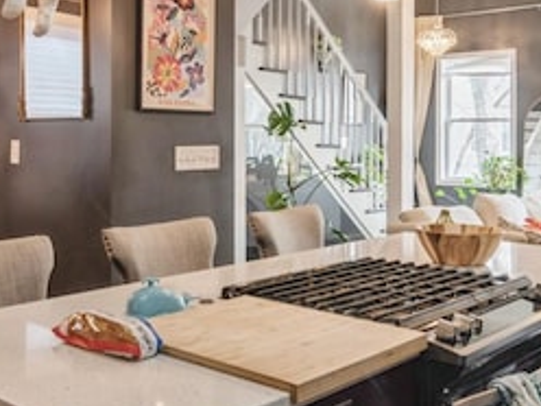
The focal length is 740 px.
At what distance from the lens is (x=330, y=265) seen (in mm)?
2370

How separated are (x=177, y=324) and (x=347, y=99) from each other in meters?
5.97

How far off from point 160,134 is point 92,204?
47 cm

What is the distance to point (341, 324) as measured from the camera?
63.6 inches

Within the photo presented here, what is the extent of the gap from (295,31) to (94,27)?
12.0 ft

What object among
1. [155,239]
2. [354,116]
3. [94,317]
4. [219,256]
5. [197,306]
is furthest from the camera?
[354,116]

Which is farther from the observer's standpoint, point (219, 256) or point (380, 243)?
point (219, 256)

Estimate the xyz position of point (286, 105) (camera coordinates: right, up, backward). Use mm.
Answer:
(120, 758, -5746)

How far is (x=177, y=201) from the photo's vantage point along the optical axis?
3.70 meters

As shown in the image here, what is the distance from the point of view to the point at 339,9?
849 centimetres

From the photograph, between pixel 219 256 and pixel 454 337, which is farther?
pixel 219 256

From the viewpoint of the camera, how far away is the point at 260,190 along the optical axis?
19.4 ft

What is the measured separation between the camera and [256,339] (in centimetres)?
149

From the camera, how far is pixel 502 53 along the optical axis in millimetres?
8769

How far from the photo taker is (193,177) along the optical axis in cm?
378

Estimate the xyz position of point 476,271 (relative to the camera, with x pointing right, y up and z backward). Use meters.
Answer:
(0.59, -0.19, -2.25)

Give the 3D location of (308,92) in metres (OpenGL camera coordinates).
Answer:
(0.34, 1.01, -6.77)

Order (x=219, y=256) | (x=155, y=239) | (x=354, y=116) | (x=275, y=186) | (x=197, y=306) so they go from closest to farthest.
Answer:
(x=197, y=306) < (x=155, y=239) < (x=219, y=256) < (x=275, y=186) < (x=354, y=116)

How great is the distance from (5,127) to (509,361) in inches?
124

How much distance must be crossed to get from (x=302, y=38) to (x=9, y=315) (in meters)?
5.47

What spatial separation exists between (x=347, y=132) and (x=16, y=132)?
13.2 feet

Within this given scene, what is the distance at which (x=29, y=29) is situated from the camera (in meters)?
3.84

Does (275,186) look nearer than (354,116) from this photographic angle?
Yes
